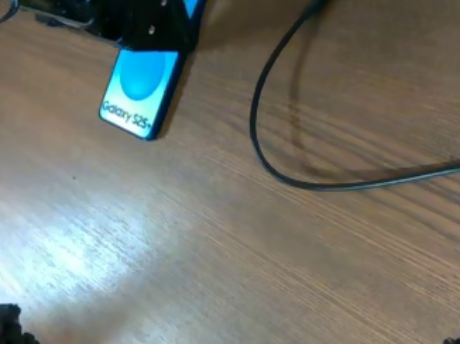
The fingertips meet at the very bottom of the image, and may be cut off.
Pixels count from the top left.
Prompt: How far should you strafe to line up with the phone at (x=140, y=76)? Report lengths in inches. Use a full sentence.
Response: The side offset from the fingertips to the phone at (x=140, y=76) works out to 4in to the left.

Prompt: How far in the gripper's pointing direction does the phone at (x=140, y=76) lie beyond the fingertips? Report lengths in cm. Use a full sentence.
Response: The axial distance from the jaws to the phone at (x=140, y=76) is 32cm.

